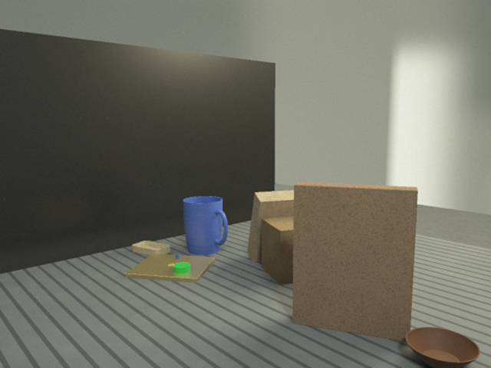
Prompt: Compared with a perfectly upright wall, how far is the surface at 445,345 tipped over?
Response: 46 deg

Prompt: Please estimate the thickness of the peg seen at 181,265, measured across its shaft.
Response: 0.034 meters

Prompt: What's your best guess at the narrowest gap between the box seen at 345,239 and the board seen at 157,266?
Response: 0.227 meters

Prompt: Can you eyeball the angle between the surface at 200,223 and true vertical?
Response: 2 deg

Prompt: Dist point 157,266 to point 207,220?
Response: 0.158 meters

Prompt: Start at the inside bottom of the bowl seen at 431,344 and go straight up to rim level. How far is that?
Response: 0.022 meters

